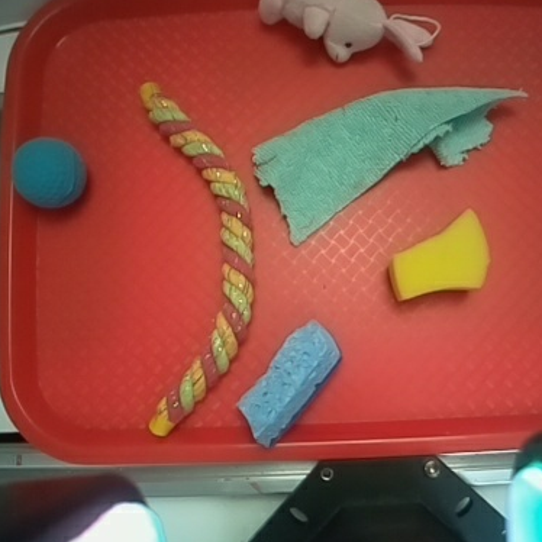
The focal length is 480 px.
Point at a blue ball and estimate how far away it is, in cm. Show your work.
Position in the image: (48, 171)
Opposite edges: (12, 173), (86, 173)
Span in pixels = 86 - 12 = 74 px
Actual span ~ 4.0 cm
Depth = focal length * actual span / span in pixels = 480 * 4.0 / 74 = 25.9 cm
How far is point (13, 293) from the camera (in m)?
0.268
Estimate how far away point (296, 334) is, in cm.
26.9
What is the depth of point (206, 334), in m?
0.281
